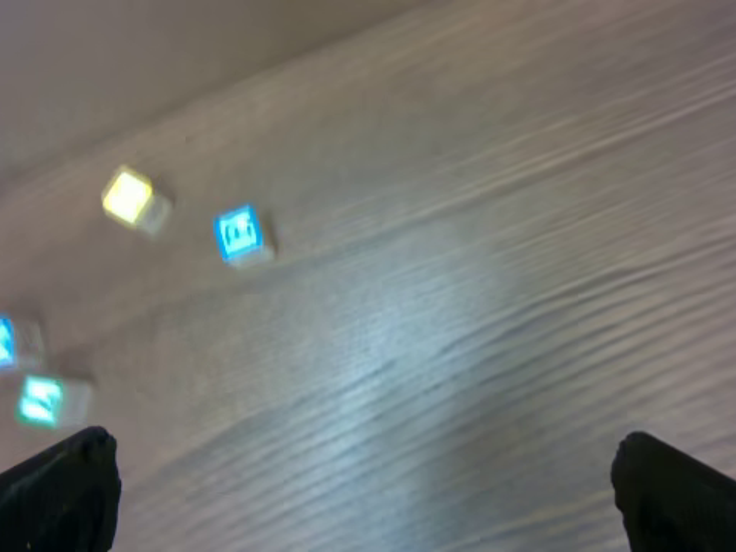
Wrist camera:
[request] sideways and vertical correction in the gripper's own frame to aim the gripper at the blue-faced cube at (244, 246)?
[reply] Left: 9.2 centimeters; down: 5.2 centimeters.
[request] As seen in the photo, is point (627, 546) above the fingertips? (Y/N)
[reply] N.
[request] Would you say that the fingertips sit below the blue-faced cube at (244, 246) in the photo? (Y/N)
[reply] Y.
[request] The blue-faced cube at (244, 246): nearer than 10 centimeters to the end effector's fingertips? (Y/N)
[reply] N.
